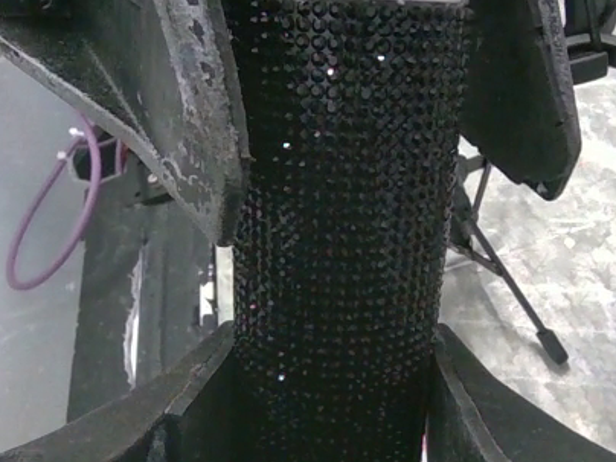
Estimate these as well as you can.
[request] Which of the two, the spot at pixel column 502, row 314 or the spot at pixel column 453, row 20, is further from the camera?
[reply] the spot at pixel column 502, row 314
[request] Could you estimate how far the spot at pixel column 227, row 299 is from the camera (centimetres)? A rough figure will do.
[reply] 50cm
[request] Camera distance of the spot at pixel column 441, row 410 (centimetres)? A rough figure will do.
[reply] 11cm
